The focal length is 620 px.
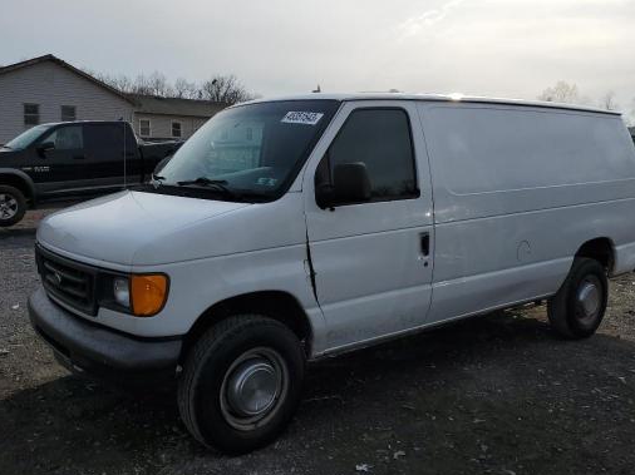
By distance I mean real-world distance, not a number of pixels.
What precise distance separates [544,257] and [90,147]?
32.4ft

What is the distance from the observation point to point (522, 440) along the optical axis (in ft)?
12.6

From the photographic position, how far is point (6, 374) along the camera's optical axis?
474 centimetres

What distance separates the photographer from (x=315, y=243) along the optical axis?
3.70m

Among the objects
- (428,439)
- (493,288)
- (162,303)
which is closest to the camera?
(162,303)

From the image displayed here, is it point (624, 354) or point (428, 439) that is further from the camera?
point (624, 354)

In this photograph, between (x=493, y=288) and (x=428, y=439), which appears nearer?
(x=428, y=439)

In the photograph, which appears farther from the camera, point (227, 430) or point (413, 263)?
point (413, 263)

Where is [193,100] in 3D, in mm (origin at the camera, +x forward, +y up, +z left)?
(46775, 10298, 9306)

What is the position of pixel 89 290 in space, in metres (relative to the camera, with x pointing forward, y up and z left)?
(3.44, -0.29, 1.26)

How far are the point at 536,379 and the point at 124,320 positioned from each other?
3.21 metres

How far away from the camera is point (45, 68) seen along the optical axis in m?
30.0

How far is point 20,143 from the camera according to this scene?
12146mm

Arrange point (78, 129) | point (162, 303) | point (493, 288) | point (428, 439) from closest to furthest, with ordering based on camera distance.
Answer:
point (162, 303) < point (428, 439) < point (493, 288) < point (78, 129)

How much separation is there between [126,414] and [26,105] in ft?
98.0

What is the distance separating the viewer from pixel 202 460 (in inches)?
139

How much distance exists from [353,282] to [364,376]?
1.23 m

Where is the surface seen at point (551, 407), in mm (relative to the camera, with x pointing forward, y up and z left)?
(4312, -1183, -1623)

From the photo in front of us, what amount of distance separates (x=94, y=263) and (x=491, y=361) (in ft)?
10.9

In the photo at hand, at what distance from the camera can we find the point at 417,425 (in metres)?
4.00

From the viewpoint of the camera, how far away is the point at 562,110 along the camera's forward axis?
5477 mm

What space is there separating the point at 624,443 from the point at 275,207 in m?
2.59

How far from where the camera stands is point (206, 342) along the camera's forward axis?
132 inches
